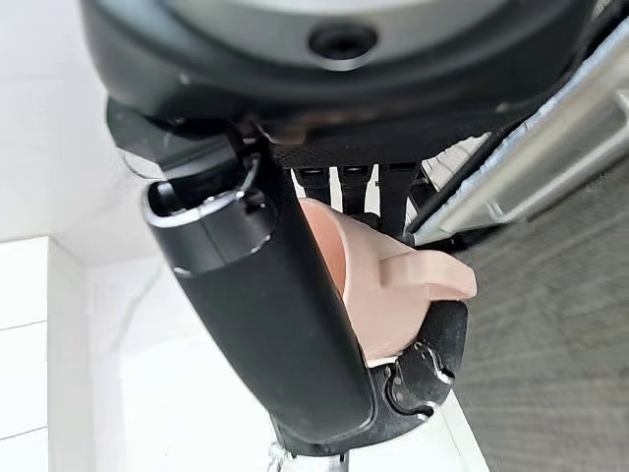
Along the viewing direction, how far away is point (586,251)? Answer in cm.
72.4
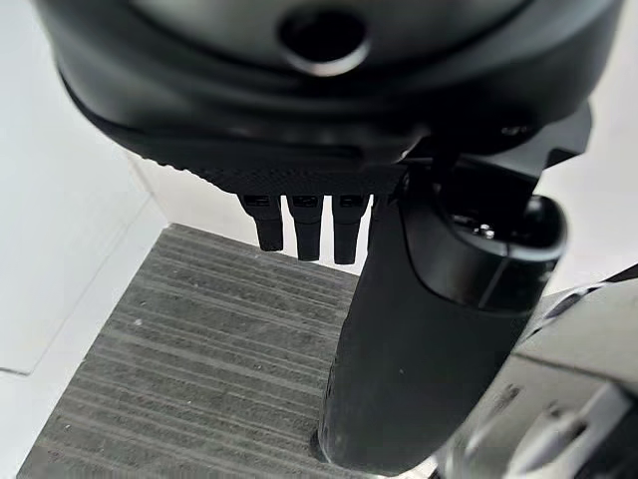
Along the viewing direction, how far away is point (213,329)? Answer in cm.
57.6
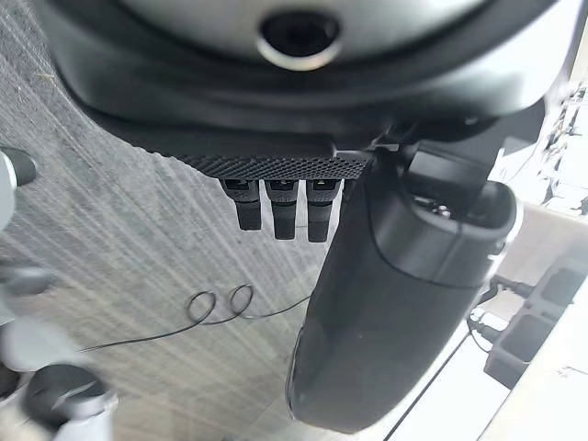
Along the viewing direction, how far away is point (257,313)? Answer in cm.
112.7
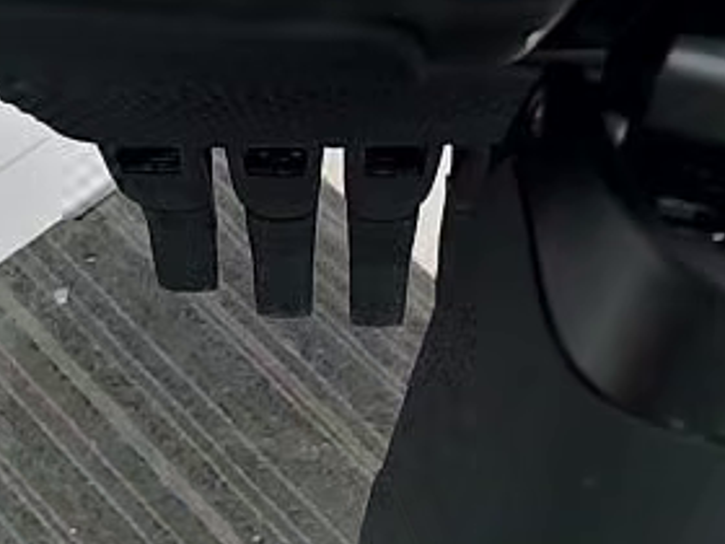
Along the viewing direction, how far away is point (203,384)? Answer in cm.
59.3
